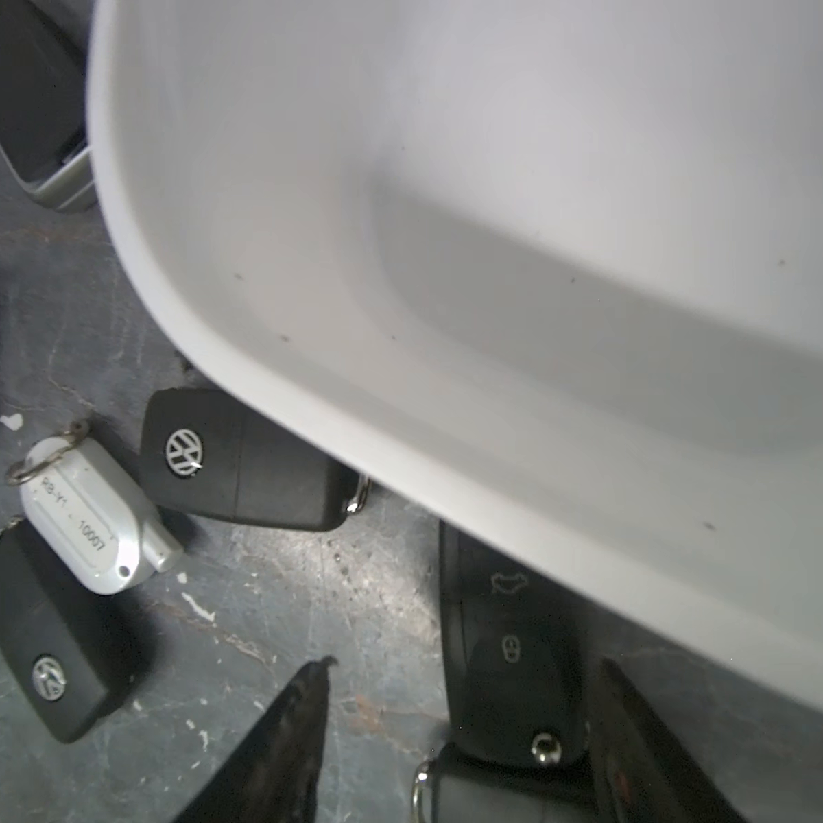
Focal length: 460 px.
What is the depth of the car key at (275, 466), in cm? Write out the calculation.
Physical size ~ 6.5 cm
Edge pixels: (142, 439), (368, 485)
Size in pixels = sqrt((368 - 142)**2 + (485 - 439)**2) = 231 px
Depth = focal length * physical size / size in pixels = 460 * 6.5 / 231 = 12.9 cm
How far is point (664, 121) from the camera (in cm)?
10.6
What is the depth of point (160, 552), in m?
0.138
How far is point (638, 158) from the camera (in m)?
0.108
